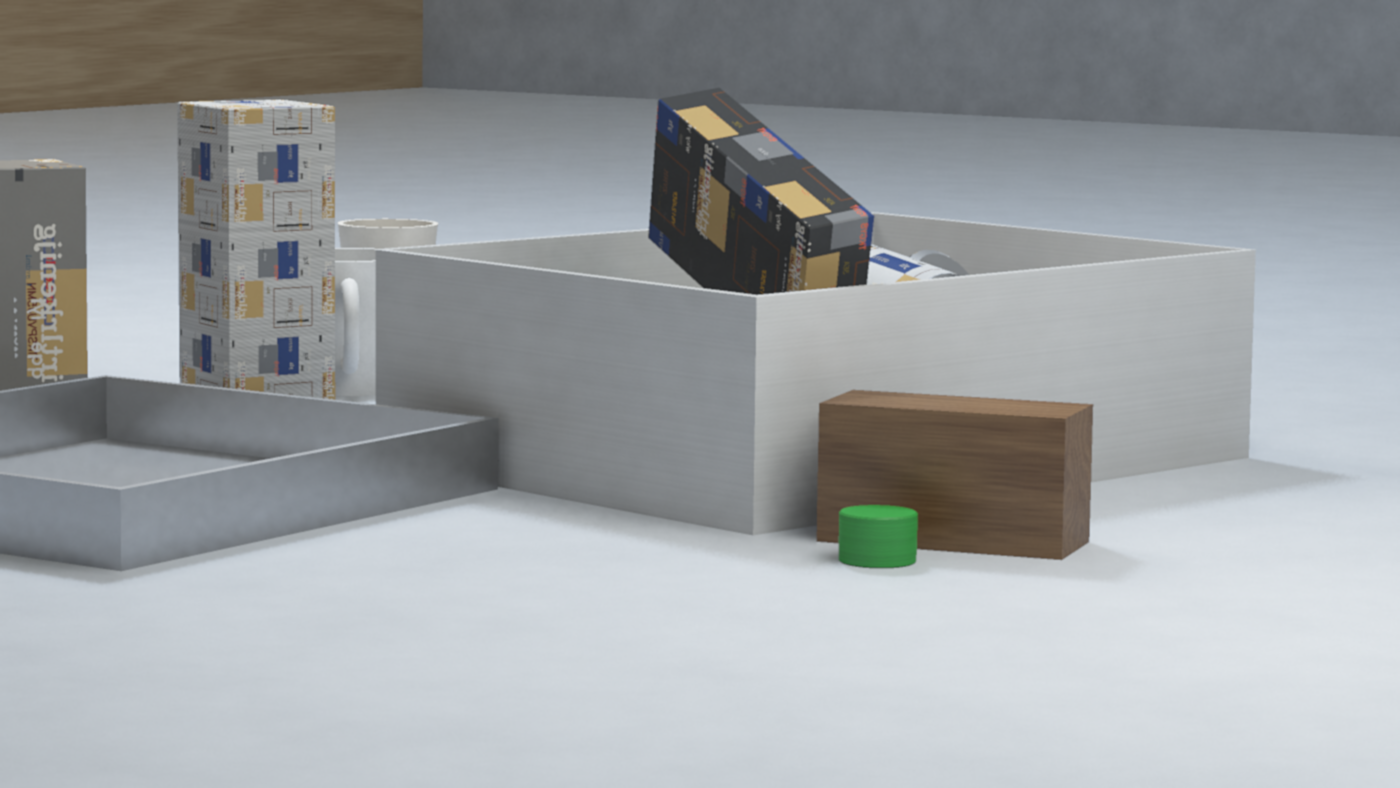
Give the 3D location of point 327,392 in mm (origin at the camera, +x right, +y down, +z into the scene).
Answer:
(-226, -1, 2241)

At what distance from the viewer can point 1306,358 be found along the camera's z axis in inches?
101.63

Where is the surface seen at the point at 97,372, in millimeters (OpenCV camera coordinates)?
(-396, -14, 2430)

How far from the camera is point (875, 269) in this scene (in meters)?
2.049

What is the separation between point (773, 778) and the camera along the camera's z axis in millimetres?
1344

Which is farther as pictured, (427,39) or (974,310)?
(427,39)

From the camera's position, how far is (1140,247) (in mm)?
2161

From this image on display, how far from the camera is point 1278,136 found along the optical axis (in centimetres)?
494.5

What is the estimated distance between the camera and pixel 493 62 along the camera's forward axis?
5.795 m

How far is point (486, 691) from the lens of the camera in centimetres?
148.4

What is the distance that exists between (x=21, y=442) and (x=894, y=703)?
75.4 centimetres

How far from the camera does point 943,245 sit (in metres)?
2.274

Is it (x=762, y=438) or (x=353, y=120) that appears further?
(x=353, y=120)

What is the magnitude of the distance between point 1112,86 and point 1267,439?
10.004 ft

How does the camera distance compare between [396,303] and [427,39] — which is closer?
[396,303]

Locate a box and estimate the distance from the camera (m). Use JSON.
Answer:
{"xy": [257, 246], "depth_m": 2.204}

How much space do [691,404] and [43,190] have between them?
0.478 metres

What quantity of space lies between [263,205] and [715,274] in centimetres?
34.6

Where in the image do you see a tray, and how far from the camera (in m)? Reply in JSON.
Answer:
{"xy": [209, 436], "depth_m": 2.080}
